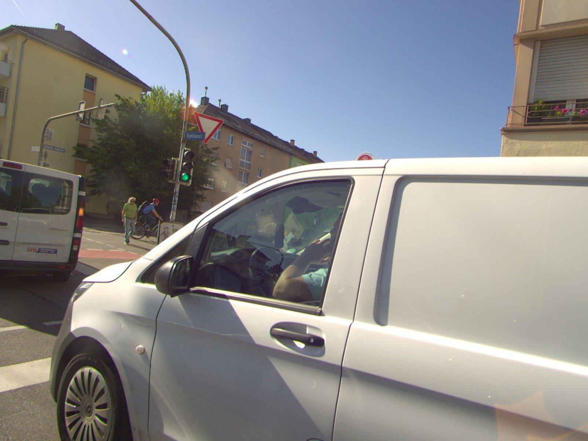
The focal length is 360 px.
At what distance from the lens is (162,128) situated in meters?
28.6

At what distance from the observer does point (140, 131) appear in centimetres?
2691

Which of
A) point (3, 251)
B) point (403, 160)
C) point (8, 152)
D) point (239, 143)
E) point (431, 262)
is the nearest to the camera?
point (403, 160)

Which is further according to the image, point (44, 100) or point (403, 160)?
point (44, 100)

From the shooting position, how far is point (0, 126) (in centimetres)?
2718

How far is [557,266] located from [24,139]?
33.6 metres

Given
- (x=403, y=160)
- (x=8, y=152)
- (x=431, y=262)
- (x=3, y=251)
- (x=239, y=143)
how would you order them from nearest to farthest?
(x=403, y=160) < (x=431, y=262) < (x=3, y=251) < (x=8, y=152) < (x=239, y=143)

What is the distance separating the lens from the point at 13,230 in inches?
228

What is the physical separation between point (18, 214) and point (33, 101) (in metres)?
27.7

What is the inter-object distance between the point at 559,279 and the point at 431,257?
1.46 feet

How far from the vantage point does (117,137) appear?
27.9 metres

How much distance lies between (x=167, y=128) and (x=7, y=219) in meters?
23.1

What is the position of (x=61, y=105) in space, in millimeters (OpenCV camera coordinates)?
(-17933, -8571, 29217)

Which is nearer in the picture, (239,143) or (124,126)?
(124,126)

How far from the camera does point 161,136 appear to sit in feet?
97.8

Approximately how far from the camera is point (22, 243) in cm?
586

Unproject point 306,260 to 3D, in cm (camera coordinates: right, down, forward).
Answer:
(12, 33, 310)

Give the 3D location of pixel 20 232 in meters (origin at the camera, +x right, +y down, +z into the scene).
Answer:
(-4.25, 0.19, 5.85)

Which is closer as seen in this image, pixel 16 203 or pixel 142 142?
pixel 16 203

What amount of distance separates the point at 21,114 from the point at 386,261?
109 feet

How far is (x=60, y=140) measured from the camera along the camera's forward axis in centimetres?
2935

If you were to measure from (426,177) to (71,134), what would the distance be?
34509 millimetres

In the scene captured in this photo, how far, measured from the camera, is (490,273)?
4.50ft
